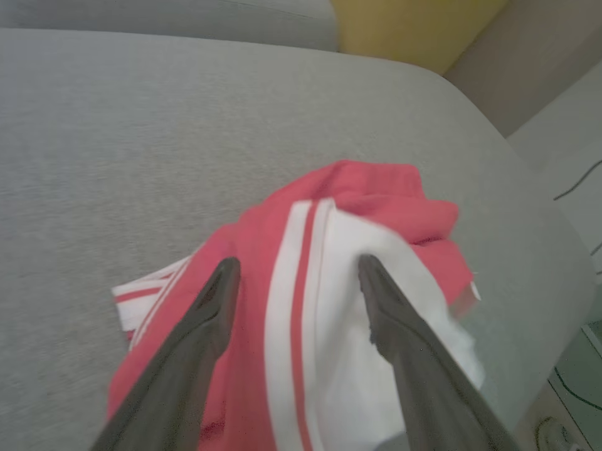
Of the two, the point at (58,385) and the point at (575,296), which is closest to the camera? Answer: I'd say the point at (58,385).
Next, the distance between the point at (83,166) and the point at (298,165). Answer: Around 15.9 cm.
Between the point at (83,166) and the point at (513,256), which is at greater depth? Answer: The point at (513,256) is further away.
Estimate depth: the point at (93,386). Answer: Roughly 13.6 cm.
